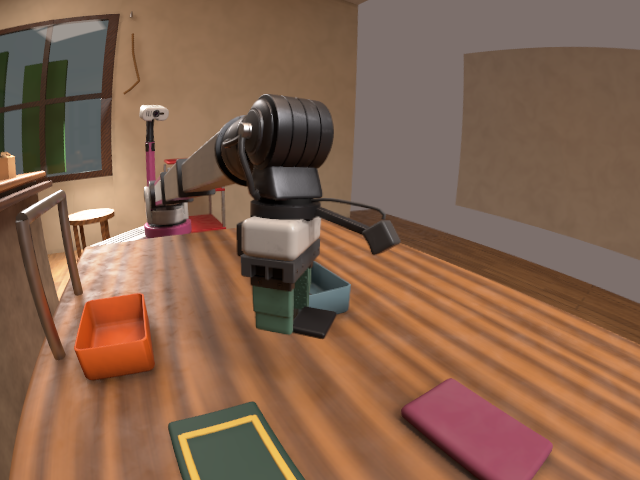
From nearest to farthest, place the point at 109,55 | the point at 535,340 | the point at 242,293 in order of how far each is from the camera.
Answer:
the point at 535,340 → the point at 242,293 → the point at 109,55

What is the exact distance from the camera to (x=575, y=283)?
8.590 ft

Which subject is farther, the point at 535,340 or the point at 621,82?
the point at 621,82

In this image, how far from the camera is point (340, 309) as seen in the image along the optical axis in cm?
50.9

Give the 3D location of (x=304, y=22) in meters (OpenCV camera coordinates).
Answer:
(-0.220, -3.091, 3.751)

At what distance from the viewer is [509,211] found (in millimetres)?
5686

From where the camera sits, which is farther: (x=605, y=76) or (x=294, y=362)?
(x=605, y=76)

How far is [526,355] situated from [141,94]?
4030 mm

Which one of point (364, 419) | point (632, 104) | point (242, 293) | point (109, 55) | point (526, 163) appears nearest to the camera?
point (364, 419)

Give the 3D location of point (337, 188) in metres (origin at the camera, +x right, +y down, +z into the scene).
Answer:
(0.270, -0.793, 4.817)

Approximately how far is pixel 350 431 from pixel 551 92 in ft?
21.855

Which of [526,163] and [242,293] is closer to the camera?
[242,293]

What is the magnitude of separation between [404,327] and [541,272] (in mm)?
3411

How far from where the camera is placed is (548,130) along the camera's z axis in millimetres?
4626

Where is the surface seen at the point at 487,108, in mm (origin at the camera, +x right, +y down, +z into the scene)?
(3581, -2811, 5695)

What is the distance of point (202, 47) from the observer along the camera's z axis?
3206mm

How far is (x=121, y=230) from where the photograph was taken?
333.0 centimetres

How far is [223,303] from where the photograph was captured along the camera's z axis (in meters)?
0.529

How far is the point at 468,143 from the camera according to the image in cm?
630.0

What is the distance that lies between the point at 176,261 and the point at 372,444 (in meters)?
0.612

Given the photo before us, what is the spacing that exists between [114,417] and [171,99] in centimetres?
384.0

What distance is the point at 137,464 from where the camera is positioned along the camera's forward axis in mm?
207

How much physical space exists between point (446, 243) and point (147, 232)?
3.573 metres
